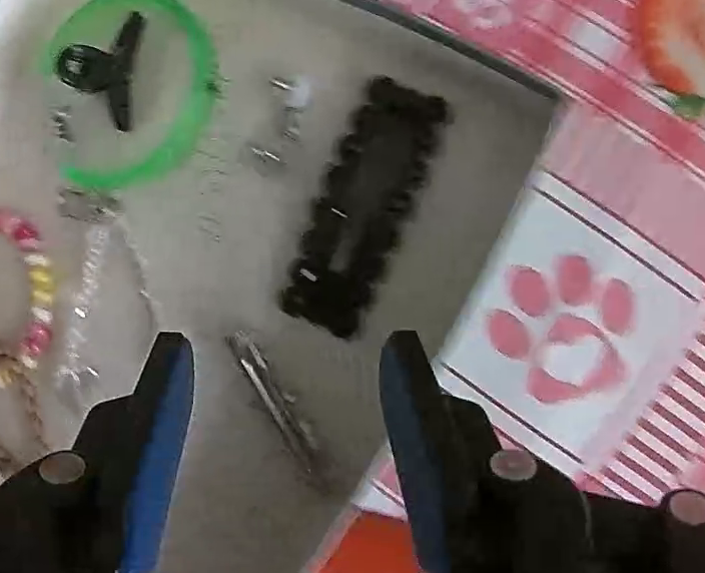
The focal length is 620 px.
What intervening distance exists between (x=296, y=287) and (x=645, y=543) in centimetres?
14.1

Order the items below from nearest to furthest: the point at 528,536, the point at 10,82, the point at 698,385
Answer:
the point at 528,536
the point at 698,385
the point at 10,82

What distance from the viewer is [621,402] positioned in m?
0.18

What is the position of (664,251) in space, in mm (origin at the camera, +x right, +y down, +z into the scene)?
(99, -8, 178)

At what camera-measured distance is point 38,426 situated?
8.84 inches

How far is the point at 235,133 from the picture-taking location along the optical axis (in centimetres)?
20.2

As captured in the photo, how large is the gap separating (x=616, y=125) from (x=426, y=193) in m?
0.07

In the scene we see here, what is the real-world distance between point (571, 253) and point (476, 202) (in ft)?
0.11

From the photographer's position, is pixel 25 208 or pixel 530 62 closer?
pixel 530 62

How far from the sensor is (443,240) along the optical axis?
0.19m

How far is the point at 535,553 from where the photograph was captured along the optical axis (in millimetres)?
69

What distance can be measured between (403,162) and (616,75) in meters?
0.08

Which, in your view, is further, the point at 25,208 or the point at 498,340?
the point at 25,208

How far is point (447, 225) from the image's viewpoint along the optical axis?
189mm

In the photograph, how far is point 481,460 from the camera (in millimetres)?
89

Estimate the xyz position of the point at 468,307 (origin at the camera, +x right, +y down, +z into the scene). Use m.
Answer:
(0.031, 0.006, 0.165)

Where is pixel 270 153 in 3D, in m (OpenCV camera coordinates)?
(-0.027, -0.044, 0.200)

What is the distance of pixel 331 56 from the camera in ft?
0.63

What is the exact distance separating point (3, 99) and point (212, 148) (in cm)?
10.9

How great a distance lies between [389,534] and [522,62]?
6.44 inches

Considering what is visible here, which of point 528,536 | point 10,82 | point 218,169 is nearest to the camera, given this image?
point 528,536

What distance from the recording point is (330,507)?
0.20 meters

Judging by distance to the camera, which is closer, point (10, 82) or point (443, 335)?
point (443, 335)
